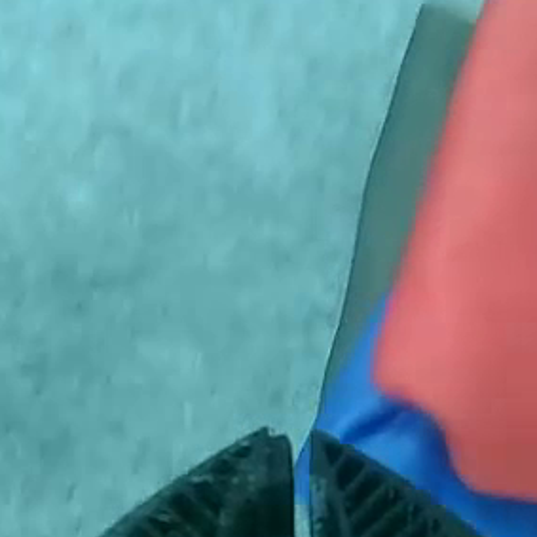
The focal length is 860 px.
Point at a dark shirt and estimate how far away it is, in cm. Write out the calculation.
Position in the image: (405, 181)
Endpoints: (331, 388), (449, 7)
Size in pixels = sqrt((449 - 331)^2 + (388 - 7)^2) = 399 px
Physical size: about 13.0 cm
Distance from the camera = focal length * physical size / size in pixels = 860 * 13.0 / 399 = 28.0 cm
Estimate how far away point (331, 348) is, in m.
0.300
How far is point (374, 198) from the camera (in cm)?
28.3
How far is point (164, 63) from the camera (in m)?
0.304
